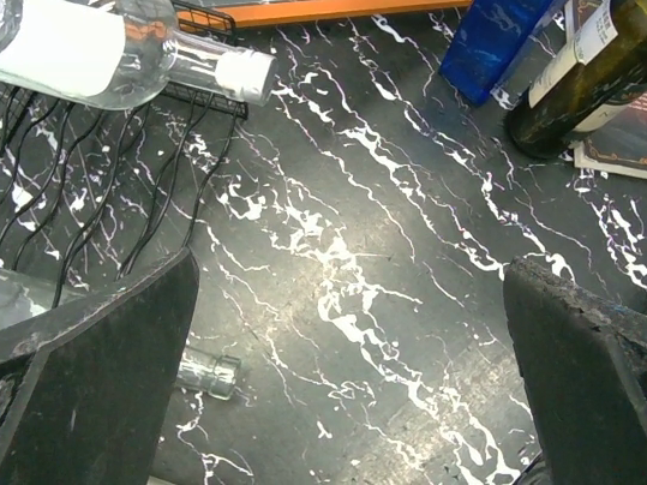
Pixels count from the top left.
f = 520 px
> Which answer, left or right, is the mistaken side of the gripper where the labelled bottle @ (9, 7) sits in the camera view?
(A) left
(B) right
(B)
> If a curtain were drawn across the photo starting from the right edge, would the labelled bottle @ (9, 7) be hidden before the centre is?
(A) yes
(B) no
(B)
